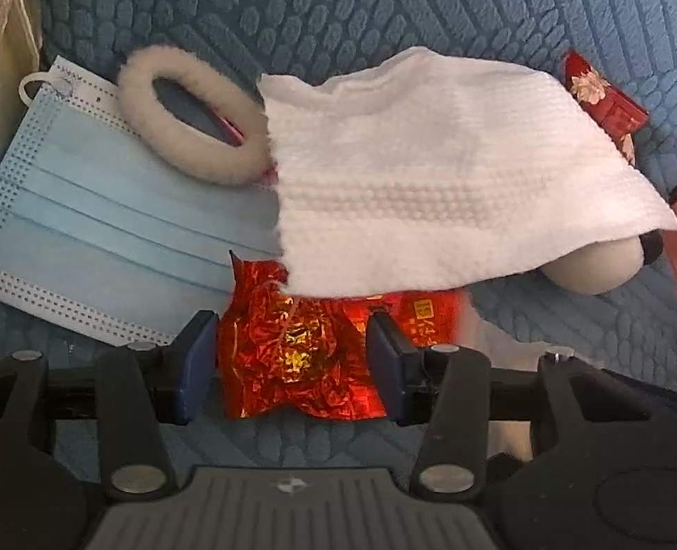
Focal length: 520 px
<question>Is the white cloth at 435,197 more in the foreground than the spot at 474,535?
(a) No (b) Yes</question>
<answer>a</answer>
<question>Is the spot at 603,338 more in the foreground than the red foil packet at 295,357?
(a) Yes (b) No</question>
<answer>b</answer>
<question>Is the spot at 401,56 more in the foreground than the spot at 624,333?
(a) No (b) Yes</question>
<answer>b</answer>
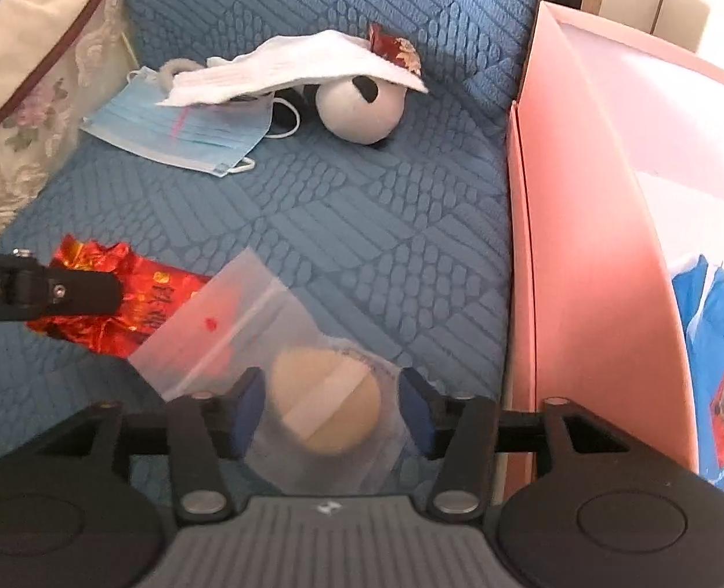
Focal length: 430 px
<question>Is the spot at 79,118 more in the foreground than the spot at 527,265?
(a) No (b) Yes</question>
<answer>a</answer>
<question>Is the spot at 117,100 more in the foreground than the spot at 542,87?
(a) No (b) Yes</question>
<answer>a</answer>
